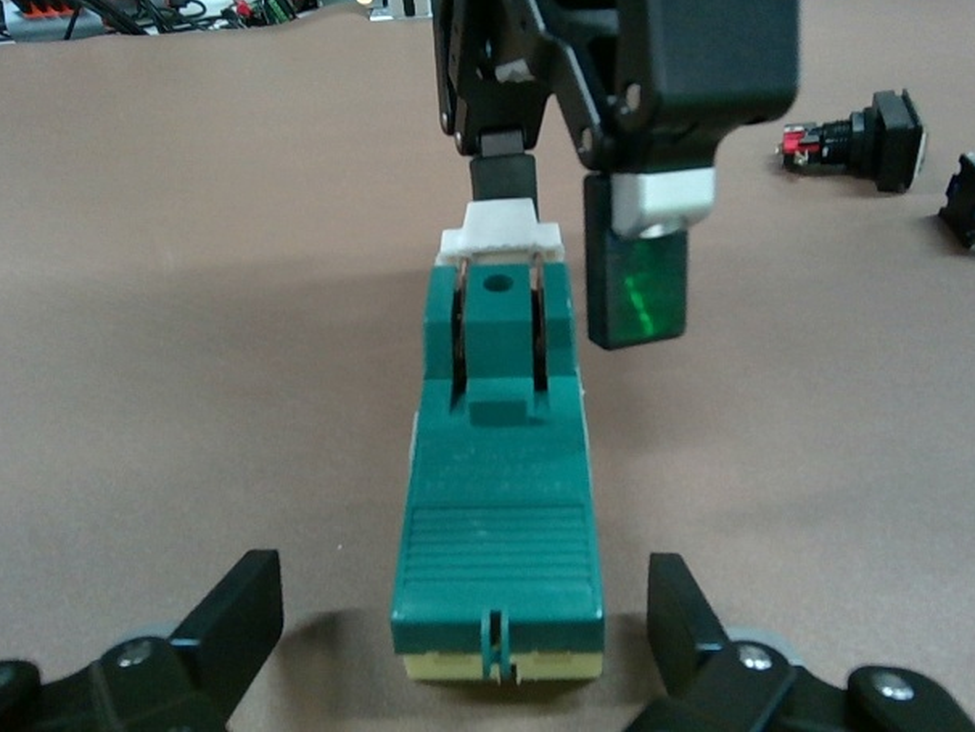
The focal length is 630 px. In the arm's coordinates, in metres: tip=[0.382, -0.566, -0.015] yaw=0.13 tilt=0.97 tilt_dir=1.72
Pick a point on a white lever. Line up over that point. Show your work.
White lever: at (502, 234)
Where the gripper would land: (464, 588)
Error right in the image ≈ 0.014 m
Error up in the image ≈ 0.084 m
Image right, in the arm's axes = (cos(yaw), sin(yaw)) = (cos(0.13), sin(0.13)) = (0.992, 0.130)
Image up, in the arm's axes = (-sin(yaw), cos(yaw)) = (-0.130, 0.992)
Move = error right · image right + error up · image up = 0.014 · (0.992, 0.130) + 0.084 · (-0.130, 0.992) = (0.003, 0.085) m
Goal = tip + move = (0.382, -0.566) + (0.003, 0.085) = (0.385, -0.481) m
Distance to move = √(0.003² + 0.085²) = 0.085 m
Lined up already (within 0.02 m)? 0.085 ≥ 0.02, so no
